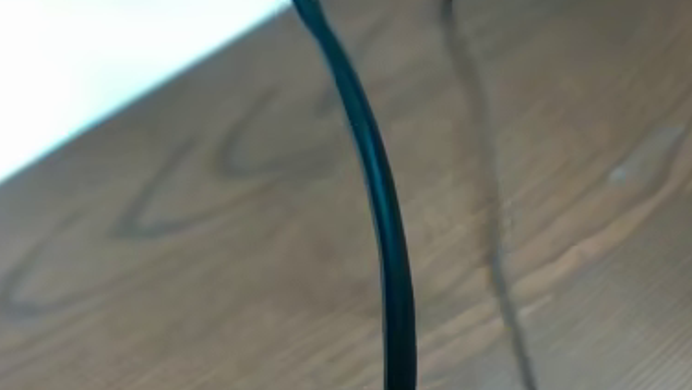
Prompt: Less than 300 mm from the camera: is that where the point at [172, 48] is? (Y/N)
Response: N.

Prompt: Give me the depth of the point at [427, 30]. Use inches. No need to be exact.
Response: 22

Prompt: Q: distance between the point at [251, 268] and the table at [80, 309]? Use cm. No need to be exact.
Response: 14

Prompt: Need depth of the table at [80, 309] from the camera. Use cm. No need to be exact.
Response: 49

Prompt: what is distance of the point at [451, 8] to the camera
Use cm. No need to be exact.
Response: 55

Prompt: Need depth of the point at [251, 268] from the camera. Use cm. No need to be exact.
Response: 48

